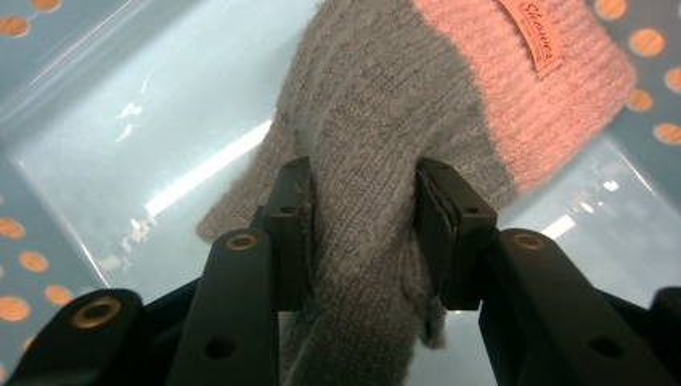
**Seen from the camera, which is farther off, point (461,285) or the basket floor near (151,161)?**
Looks like the basket floor near (151,161).

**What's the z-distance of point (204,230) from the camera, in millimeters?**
Roughly 141 mm from the viewpoint.

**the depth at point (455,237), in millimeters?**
Around 76 mm.

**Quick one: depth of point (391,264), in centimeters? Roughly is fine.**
The camera is 9 cm from point (391,264).

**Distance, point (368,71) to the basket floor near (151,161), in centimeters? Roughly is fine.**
Roughly 10 cm in a straight line.

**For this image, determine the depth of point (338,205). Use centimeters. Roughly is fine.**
It's 9 cm away.

